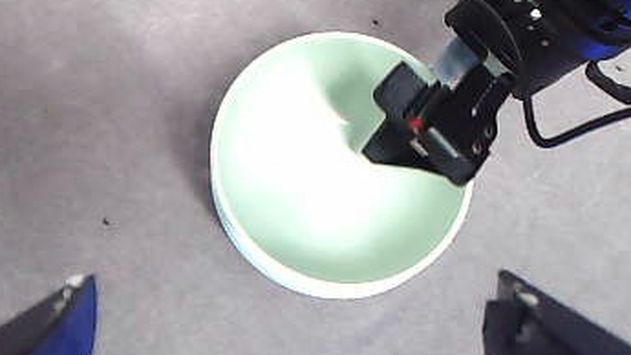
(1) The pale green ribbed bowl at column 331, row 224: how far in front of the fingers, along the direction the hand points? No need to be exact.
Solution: About 32cm.
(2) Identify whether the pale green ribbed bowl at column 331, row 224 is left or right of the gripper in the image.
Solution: Right.
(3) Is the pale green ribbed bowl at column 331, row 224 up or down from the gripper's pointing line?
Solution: Down.
